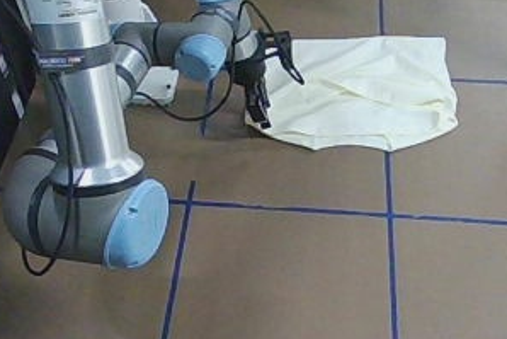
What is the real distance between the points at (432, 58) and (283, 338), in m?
0.782
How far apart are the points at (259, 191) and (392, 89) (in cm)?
39.9
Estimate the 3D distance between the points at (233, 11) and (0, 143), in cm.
63.4
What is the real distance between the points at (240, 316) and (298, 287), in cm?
11.9
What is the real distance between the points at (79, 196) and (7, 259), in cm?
51.2
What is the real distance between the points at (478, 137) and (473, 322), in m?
0.454
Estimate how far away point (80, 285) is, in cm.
114.9
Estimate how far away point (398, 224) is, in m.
1.225
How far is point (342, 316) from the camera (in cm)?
111.1
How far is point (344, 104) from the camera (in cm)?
140.2
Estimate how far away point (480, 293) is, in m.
1.143
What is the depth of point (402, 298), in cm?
112.8
